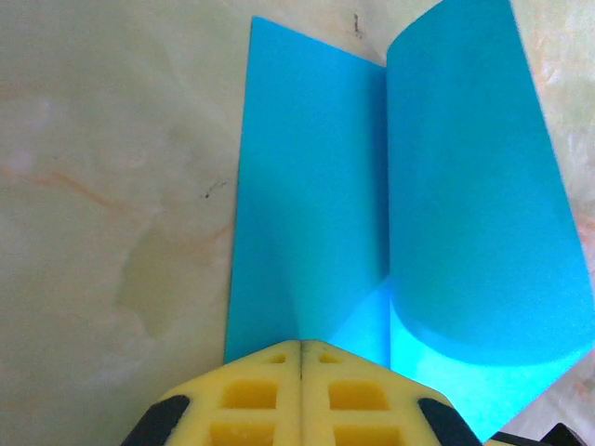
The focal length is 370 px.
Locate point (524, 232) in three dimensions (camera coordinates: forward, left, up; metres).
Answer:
(0.074, -0.046, -0.002)

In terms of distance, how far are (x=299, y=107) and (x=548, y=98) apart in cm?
14.8

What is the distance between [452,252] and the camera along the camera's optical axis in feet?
0.262

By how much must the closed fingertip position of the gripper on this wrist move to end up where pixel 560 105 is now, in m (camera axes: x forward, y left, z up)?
(0.082, -0.128, 0.087)

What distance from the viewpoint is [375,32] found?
90 millimetres

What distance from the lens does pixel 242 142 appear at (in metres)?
0.073

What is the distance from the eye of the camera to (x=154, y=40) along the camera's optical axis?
2.34 inches

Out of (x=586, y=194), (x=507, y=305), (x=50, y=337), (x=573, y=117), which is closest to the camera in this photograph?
(x=50, y=337)

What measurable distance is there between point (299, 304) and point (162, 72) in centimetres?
5.8

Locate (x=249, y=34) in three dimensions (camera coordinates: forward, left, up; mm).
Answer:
(70, 9, 36)

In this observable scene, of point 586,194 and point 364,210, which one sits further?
point 586,194

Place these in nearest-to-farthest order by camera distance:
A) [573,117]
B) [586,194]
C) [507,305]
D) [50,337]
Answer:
1. [50,337]
2. [507,305]
3. [573,117]
4. [586,194]

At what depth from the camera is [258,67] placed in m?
0.072

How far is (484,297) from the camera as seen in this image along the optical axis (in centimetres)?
8.0

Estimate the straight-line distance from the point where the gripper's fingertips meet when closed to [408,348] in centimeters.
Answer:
2.9

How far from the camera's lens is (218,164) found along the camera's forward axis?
0.071m

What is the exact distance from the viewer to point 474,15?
70 millimetres

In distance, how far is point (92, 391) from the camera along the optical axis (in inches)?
2.53

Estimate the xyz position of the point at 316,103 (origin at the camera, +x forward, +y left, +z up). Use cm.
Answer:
(8.2, -0.4, 2.7)

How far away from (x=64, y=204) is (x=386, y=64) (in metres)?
0.078

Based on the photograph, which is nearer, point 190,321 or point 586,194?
point 190,321

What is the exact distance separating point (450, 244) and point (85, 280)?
71 mm

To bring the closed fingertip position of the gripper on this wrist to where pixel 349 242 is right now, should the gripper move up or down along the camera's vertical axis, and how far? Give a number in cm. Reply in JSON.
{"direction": "up", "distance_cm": 2.4}

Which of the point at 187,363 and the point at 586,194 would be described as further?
the point at 586,194

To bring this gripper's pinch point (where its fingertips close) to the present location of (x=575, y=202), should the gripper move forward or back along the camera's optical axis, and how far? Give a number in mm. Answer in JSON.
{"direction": "forward", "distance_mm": 130}

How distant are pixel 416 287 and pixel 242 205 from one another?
4.6cm

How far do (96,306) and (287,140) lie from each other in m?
0.049
